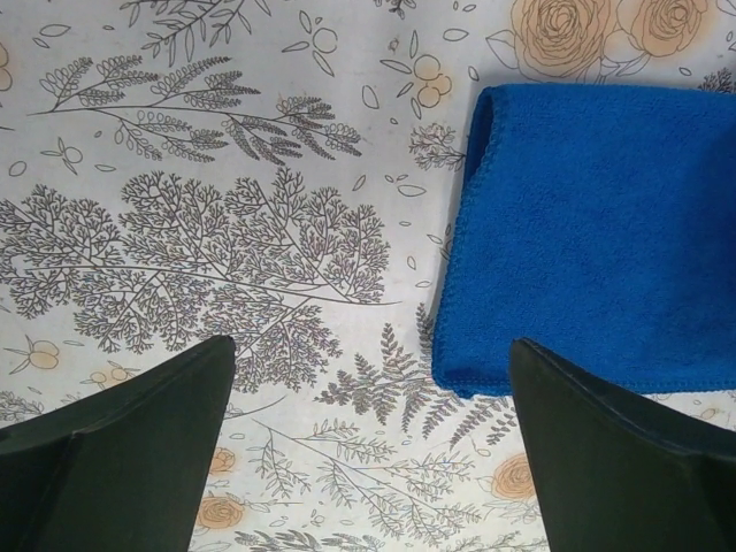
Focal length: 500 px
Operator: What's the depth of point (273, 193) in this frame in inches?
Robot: ~7.5 inches.
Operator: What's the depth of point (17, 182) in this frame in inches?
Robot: ~7.1 inches.
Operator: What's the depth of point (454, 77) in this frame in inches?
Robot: ~7.0 inches.
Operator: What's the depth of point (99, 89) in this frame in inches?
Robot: ~6.7 inches.
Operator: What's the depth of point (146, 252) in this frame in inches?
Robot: ~7.7 inches.
